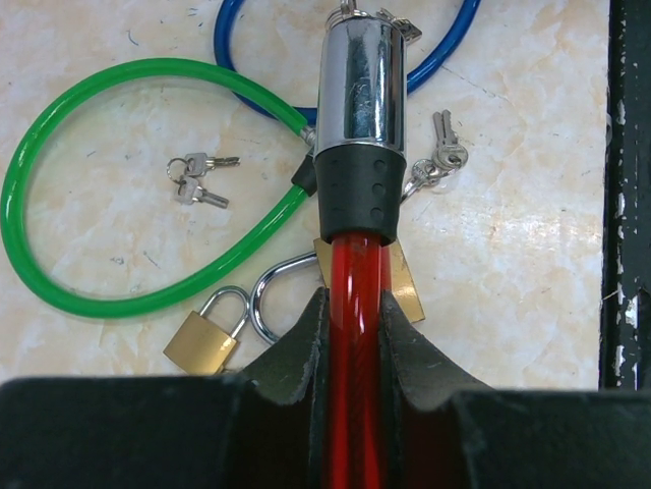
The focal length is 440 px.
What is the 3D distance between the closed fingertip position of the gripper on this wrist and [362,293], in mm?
42

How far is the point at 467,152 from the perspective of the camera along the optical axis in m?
0.284

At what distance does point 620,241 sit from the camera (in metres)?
0.249

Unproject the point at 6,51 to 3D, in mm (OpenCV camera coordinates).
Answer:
(-270, -164, 390)

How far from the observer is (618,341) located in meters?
0.235

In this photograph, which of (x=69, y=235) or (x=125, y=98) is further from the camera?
(x=125, y=98)

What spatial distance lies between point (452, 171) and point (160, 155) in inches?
8.25

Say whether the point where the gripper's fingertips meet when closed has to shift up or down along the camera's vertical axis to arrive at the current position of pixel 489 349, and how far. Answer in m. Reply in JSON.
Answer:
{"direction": "down", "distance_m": 0.042}

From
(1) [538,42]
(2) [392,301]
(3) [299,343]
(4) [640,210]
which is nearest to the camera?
(3) [299,343]

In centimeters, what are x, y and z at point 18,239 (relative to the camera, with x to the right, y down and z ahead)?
(-21.5, -0.3, 32.2)

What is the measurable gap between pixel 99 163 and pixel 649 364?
1.264ft

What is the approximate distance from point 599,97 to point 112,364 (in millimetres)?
364

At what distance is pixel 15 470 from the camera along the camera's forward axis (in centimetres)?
3.2

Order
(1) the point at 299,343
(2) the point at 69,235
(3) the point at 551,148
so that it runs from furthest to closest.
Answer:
(2) the point at 69,235 → (3) the point at 551,148 → (1) the point at 299,343

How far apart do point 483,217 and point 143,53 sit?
11.58 inches

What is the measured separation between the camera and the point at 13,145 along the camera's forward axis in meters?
0.359

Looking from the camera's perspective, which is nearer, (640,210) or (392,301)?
(392,301)

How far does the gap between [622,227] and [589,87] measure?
0.328 ft

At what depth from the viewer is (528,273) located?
25.6cm

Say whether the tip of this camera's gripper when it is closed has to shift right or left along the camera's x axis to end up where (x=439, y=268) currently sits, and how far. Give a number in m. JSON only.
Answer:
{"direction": "right", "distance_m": 0.060}

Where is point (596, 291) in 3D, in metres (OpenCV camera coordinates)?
(0.159, 0.028, 0.245)

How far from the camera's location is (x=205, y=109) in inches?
13.13

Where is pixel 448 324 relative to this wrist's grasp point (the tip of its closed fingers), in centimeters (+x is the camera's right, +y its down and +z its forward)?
(6.3, 2.8, 10.8)

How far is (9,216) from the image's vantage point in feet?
1.064

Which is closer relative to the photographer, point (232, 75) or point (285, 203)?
point (285, 203)

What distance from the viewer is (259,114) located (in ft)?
1.059

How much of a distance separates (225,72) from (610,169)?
26.3 centimetres
